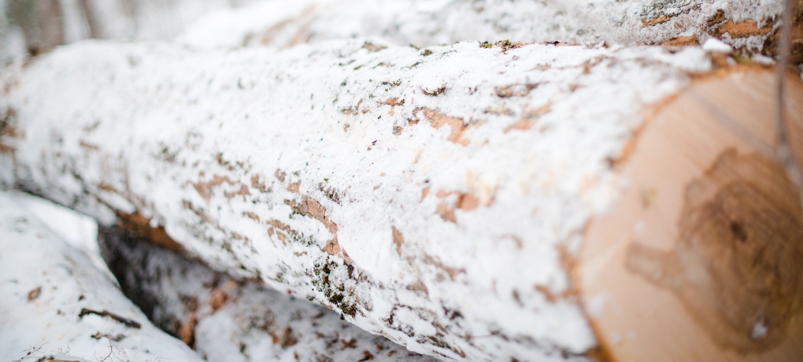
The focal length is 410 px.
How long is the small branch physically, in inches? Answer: 2.6 inches
